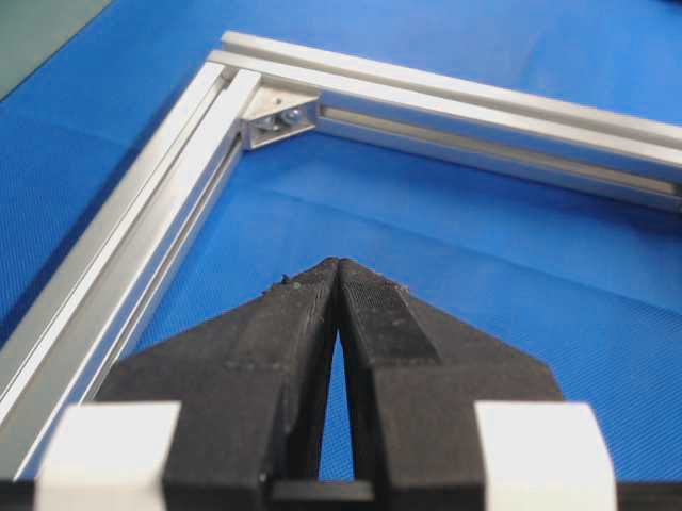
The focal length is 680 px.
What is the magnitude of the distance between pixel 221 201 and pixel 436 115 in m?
0.106

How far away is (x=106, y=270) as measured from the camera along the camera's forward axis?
0.812 feet

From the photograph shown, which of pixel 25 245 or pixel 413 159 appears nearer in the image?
pixel 25 245

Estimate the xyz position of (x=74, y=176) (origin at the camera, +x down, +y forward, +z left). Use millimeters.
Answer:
(-34, 309, 116)

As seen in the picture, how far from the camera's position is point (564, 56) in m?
0.396

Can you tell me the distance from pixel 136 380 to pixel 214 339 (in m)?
0.015

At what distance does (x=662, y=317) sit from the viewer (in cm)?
27.7

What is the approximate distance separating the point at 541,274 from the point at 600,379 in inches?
2.03

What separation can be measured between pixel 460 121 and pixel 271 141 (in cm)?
8.9

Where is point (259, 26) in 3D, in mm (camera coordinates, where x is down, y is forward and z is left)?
(-132, 398, 41)

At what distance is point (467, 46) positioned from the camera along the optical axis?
0.396 metres

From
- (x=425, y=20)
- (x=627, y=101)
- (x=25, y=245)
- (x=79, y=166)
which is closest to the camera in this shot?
(x=25, y=245)

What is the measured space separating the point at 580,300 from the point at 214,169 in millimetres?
164

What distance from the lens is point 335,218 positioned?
301 millimetres

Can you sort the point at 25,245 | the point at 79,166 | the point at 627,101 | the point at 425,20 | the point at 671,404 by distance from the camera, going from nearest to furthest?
the point at 671,404 → the point at 25,245 → the point at 79,166 → the point at 627,101 → the point at 425,20

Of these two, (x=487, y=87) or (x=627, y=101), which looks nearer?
(x=487, y=87)

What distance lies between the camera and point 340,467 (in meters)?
0.225

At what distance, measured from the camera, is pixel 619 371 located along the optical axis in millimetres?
259

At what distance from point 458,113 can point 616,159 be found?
0.240ft

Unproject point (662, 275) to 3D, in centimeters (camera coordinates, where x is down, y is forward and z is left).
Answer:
(1.0, 29.1, -14.4)

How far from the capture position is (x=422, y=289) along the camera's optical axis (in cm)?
27.9

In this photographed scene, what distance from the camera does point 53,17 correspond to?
389mm

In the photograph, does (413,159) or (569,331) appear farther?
(413,159)
